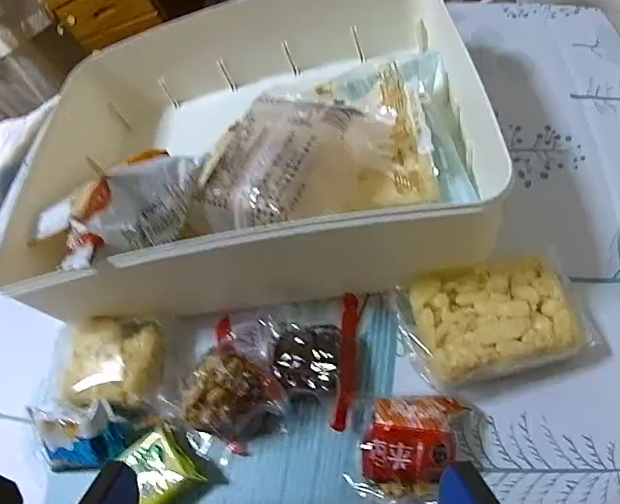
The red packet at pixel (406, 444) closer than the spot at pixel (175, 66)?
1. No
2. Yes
2
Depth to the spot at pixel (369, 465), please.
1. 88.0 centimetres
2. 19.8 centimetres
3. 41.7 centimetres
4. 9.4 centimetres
2
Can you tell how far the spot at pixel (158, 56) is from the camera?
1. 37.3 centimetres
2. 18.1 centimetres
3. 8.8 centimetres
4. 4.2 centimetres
1
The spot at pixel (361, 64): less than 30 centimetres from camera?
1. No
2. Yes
1
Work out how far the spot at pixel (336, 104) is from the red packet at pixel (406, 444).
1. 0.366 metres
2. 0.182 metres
2
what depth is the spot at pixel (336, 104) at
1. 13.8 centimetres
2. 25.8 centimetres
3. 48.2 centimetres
2
